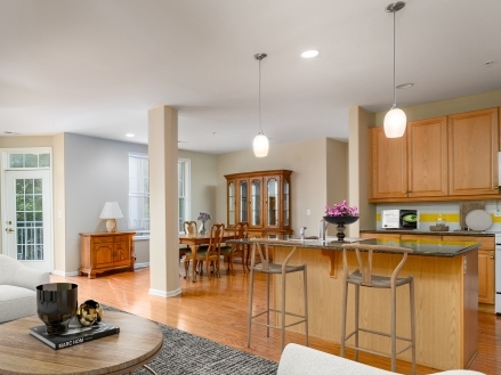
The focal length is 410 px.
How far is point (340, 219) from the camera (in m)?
3.354
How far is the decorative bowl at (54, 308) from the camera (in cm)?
231.2
